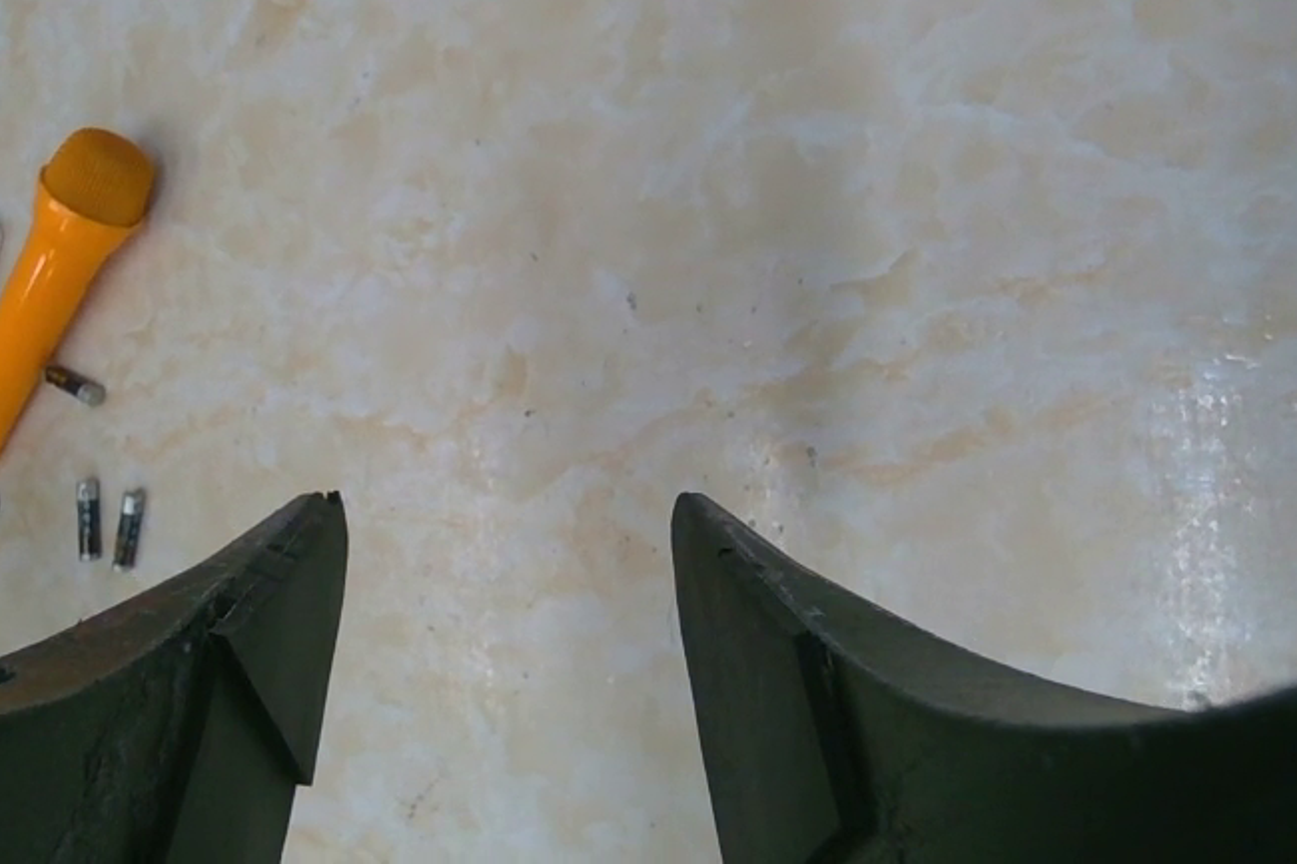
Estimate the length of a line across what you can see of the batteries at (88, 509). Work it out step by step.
True size ≈ 4.4 cm
Edges: (86, 477), (91, 559)
Size in the image = √((91 - 86)² + (559 - 477)²) = 82 px
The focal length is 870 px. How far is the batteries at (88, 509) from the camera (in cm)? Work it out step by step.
Depth = focal length × true size / size in the image = 870 × 4.4 / 82 = 46.7 cm
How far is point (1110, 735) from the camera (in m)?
0.042
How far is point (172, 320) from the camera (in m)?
0.432
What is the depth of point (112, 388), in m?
0.454
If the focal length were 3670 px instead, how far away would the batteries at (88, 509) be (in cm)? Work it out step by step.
Depth = focal length × true size / size in the image = 3670 × 4.4 / 82 = 196.9 cm
